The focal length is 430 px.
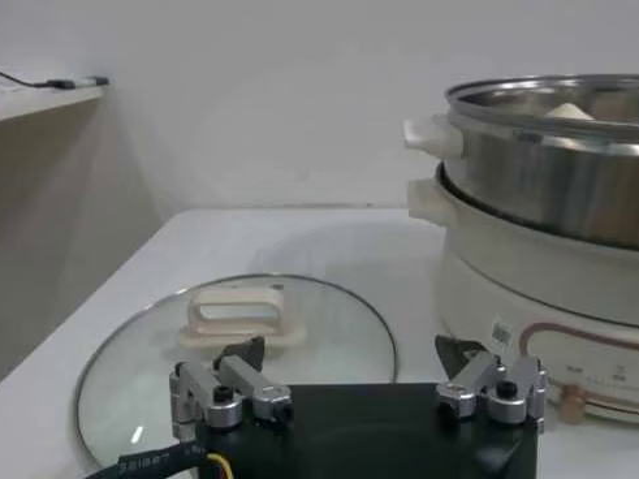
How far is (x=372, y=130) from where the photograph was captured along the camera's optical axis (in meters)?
0.670

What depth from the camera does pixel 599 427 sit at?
1.017 feet

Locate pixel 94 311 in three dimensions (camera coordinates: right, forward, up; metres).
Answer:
(-0.253, 0.484, -0.081)

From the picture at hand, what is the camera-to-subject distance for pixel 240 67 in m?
0.649

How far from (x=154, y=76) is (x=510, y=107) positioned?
52.1cm

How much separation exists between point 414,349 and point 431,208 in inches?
5.34

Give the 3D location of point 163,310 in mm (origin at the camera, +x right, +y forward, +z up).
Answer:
(-172, 474, -78)

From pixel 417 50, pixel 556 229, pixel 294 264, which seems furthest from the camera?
pixel 417 50

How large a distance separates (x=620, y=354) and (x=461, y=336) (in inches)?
5.07

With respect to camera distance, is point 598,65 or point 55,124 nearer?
point 598,65

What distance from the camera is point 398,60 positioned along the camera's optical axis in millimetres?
621

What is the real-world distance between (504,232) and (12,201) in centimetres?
83.6

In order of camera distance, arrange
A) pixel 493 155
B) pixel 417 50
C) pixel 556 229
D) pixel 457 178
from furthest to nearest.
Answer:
pixel 417 50, pixel 457 178, pixel 493 155, pixel 556 229

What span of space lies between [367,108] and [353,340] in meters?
0.386

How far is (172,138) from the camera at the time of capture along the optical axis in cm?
70.7

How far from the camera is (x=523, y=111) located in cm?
44.7

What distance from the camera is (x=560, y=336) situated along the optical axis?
0.297m

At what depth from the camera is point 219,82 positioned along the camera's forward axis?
2.172 ft

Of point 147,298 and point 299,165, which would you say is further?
point 299,165

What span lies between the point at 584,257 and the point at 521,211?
0.049 meters

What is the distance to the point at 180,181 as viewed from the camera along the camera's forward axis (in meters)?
0.738

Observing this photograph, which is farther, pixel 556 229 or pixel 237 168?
pixel 237 168

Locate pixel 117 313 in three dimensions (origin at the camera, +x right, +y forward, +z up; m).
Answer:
(-0.224, 0.478, -0.082)
